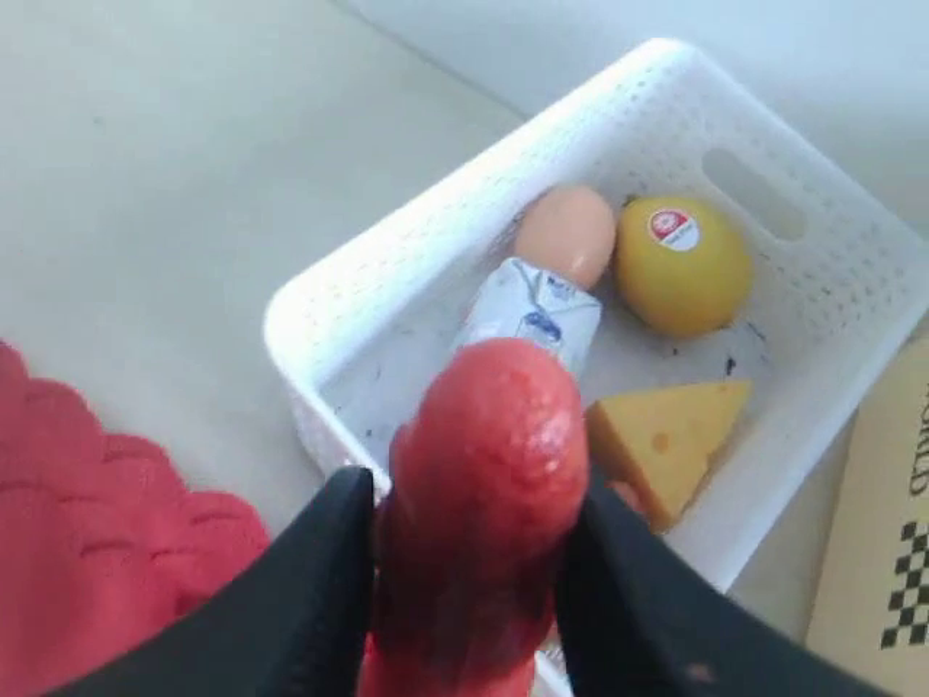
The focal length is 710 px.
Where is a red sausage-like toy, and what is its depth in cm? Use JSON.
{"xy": [486, 452], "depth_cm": 8.3}
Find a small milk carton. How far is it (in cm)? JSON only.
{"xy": [531, 314], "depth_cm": 26.4}
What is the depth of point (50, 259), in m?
0.289
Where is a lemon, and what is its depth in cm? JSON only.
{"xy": [681, 266], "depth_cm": 29.6}
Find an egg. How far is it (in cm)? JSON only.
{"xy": [568, 233], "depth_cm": 30.1}
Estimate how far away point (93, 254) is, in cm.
29.3
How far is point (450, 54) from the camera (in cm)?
37.3
